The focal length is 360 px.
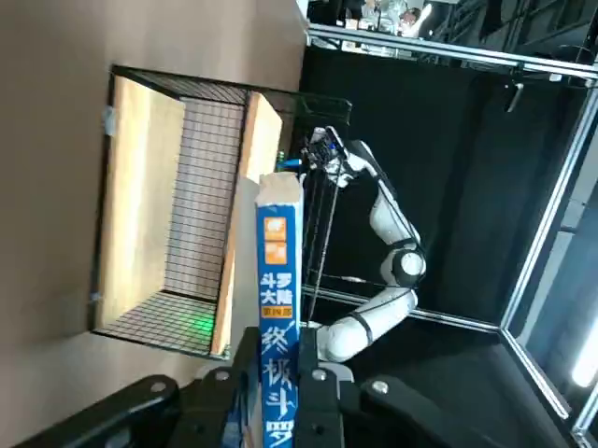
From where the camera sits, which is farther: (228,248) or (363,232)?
(363,232)

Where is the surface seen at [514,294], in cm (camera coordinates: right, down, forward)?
(96.2, 29.4, 162.0)

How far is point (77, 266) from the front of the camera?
0.378 m

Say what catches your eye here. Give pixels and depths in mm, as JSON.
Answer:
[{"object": "shelf", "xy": [177, 214], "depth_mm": 561}]

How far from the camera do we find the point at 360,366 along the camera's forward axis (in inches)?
55.09

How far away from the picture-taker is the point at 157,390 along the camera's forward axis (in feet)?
0.332

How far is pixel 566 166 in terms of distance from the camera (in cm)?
143.8

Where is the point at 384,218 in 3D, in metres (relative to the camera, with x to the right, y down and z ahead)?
(0.255, -0.032, 1.106)

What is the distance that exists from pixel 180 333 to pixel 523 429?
50.20 inches

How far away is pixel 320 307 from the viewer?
1778mm

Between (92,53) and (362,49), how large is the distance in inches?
56.82

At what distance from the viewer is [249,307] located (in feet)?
0.580

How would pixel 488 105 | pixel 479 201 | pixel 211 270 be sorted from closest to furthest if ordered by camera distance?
pixel 211 270 → pixel 488 105 → pixel 479 201

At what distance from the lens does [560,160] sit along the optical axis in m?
1.466

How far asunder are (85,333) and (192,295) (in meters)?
0.183

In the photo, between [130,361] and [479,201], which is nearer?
[130,361]

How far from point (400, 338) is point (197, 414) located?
64.63 inches

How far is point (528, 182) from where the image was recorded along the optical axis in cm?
153.8
